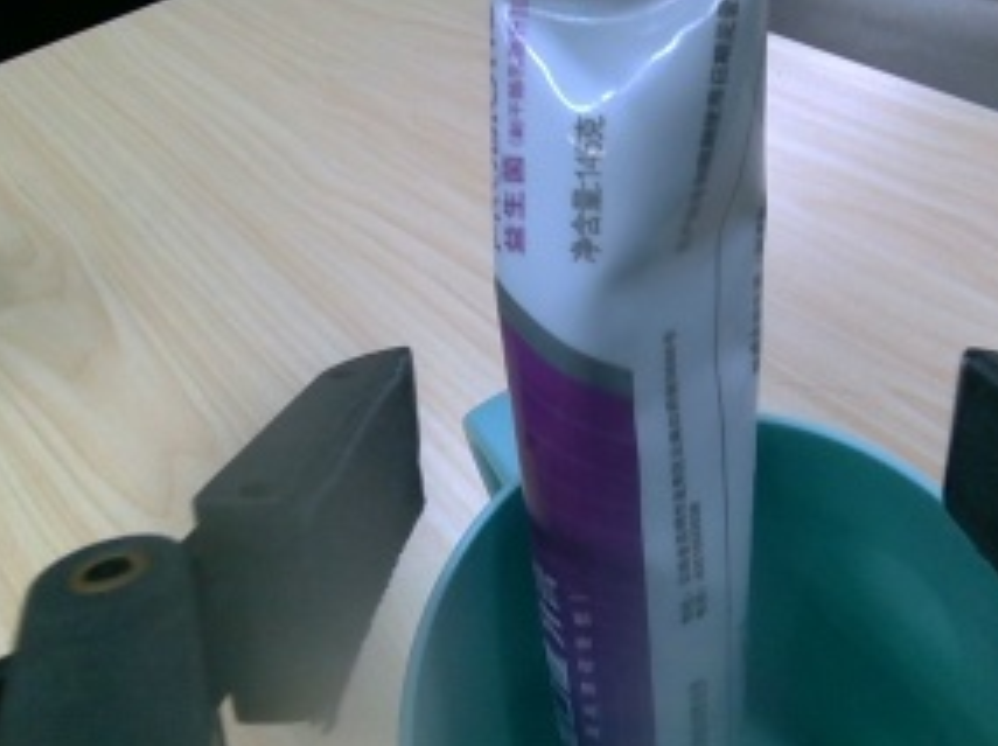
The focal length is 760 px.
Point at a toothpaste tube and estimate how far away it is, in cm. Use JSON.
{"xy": [628, 5], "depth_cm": 8.3}
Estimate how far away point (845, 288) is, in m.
0.283
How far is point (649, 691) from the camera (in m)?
0.114
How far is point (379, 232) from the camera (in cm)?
32.3
